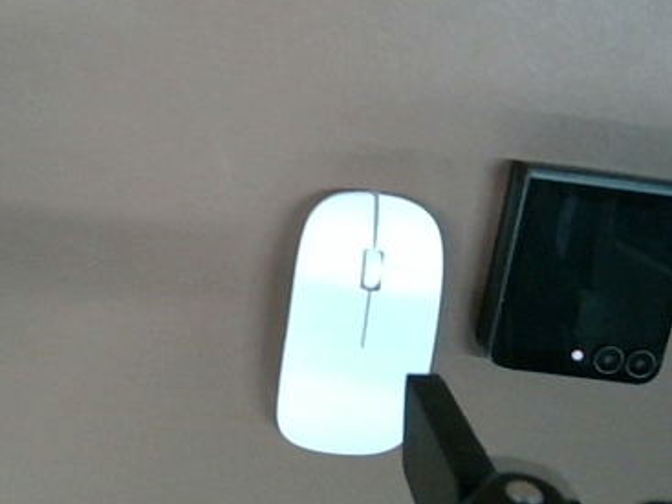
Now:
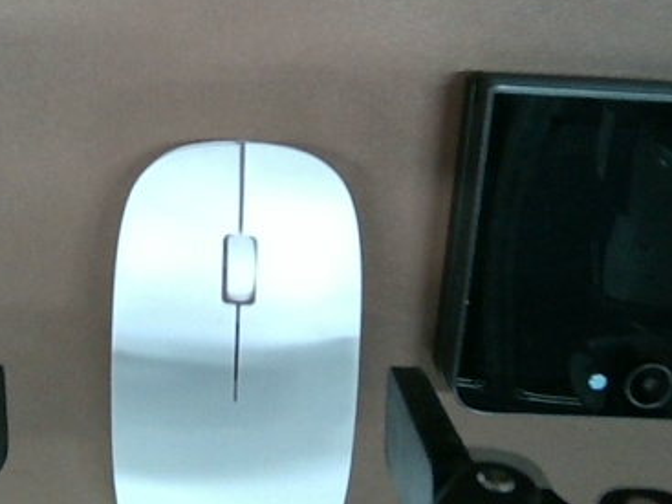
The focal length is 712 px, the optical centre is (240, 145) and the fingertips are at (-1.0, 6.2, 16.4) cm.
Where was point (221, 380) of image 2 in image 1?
[355, 333]
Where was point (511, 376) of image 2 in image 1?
[524, 348]
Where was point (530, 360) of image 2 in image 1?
[535, 339]
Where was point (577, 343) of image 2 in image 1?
[566, 331]
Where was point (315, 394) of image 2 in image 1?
[409, 348]
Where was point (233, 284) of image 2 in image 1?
[367, 278]
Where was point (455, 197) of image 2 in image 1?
[498, 235]
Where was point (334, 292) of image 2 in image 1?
[425, 288]
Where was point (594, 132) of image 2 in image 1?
[586, 206]
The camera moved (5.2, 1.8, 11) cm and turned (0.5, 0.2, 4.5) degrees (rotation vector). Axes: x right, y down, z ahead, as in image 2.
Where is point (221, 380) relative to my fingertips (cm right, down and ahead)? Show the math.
In image 1: (355, 333)
Lens distortion: small
Without the rotation = (355, 333) rotated by (-0.5, -0.2, -4.5) degrees = (367, 330)
Parallax in x = 367 − 221 = 146 px
Pixels from centre = 367 − 240 = 127 px
Depth = (focal length × move right − pixels from centre × move ahead) ÷ parallax = (712 × 5.2 − 127 × 11) ÷ 146 = (3702.4 − 1397) ÷ 146 = 2305.4 ÷ 146 = 15.8 cm
Right of the camera = (x − centre x) × depth ÷ focal length = (221 − 240) × 15.8 ÷ 712 = -0.4 cm
Down from the camera = (y − centre y) × depth ÷ focal length = (380 − 145) × 15.8 ÷ 712 = 5.2 cm
From the fingertips = (right, down, depth) − fingertips = (-0.4, 5.2, 15.8) − (-1.0, 6.2, 16.4) = (0.6, -1.0, -0.6) cm
Between the fingers? maybe
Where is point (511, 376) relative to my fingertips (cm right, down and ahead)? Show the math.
In image 1: (524, 348)
Lens distortion: small
Without the rotation = (524, 348) rotated by (-0.5, -0.2, -4.5) degrees = (537, 332)
Parallax in y = 332 − 376 = -44 px
Pixels from centre = 332 − 145 = 187 px
Depth = (focal length × move down − pixels from centre × move ahead) ÷ parallax = (712 × 1.8 − 187 × 11) ÷ (-44) = (1281.6 − 2057) ÷ (-44) = -775.4 ÷ (-44) = 17.6 cm
Right of the camera = (x − centre x) × depth ÷ focal length = (511 − 240) × 17.6 ÷ 712 = 6.7 cm
Down from the camera = (y − centre y) × depth ÷ focal length = (376 − 145) × 17.6 ÷ 712 = 5.7 cm
From the fingertips = (right, down, depth) − fingertips = (6.7, 5.7, 17.6) − (-1.0, 6.2, 16.4) = (7.7, -0.5, 1.2) cm
Between the fingers? no
